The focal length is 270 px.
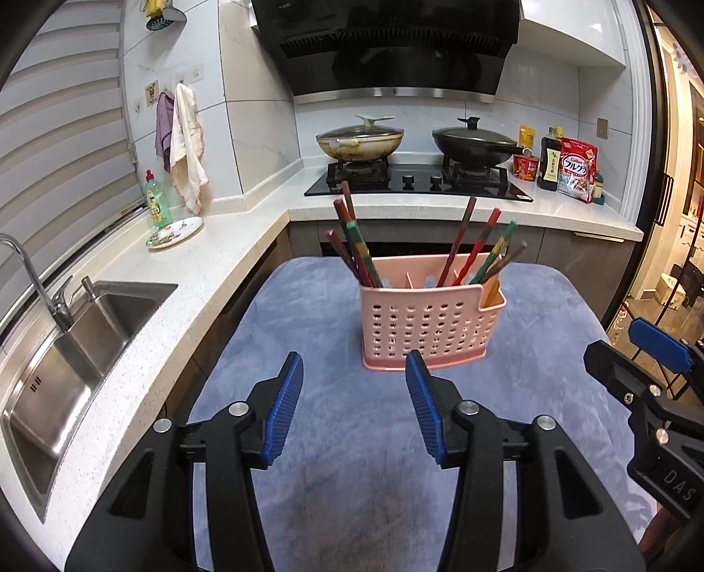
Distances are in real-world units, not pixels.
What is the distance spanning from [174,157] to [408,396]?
0.848 metres

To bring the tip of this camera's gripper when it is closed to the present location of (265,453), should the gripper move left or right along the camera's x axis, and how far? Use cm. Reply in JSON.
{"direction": "left", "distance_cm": 2.4}

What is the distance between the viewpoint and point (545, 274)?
51.1 centimetres

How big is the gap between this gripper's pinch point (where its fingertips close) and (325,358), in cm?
26.9

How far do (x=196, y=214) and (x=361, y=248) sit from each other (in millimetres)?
808

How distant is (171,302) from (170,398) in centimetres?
18.9

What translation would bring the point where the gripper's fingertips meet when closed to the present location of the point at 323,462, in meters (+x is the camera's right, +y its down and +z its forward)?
(-0.034, 0.166, 0.129)

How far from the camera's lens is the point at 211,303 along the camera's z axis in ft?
1.421

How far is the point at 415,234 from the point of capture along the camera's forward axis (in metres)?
0.759

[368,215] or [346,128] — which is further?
[346,128]

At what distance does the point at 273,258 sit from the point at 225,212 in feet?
0.900

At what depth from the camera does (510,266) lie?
54.3cm

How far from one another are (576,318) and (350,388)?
17.57 inches

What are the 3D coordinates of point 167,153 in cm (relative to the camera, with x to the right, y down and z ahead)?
(-57.4, -40.9, 62.1)

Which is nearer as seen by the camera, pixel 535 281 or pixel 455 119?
pixel 535 281

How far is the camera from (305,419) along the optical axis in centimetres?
30.6

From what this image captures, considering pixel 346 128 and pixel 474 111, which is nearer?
pixel 346 128

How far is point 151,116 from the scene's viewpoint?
588mm

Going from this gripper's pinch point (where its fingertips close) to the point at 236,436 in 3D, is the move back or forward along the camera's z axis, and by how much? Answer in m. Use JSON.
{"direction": "back", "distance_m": 0.066}

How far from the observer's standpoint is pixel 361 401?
1.066ft

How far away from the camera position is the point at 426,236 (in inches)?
29.78

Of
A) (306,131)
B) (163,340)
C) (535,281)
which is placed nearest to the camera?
(163,340)

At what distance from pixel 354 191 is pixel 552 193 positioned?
79.5cm

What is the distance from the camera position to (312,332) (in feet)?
1.409

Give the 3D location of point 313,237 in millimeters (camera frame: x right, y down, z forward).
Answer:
(-118, -147, 810)

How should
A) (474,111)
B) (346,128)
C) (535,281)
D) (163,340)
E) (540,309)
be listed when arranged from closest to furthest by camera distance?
(163,340) < (540,309) < (535,281) < (346,128) < (474,111)

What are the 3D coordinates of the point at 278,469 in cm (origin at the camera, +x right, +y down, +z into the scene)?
(-8.6, 21.1, 25.1)
